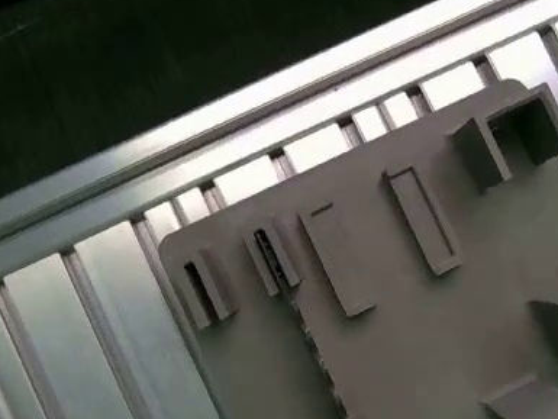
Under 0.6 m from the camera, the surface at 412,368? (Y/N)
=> Y
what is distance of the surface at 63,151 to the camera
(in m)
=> 1.147 m
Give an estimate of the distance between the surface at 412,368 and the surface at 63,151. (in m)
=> 1.009 m
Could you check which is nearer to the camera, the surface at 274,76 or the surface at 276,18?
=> the surface at 274,76
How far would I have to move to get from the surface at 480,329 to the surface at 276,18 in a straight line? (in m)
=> 0.977 m
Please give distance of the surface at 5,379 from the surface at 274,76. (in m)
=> 0.208 m
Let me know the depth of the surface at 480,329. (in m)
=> 0.282 m
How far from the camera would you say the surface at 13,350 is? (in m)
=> 0.300 m
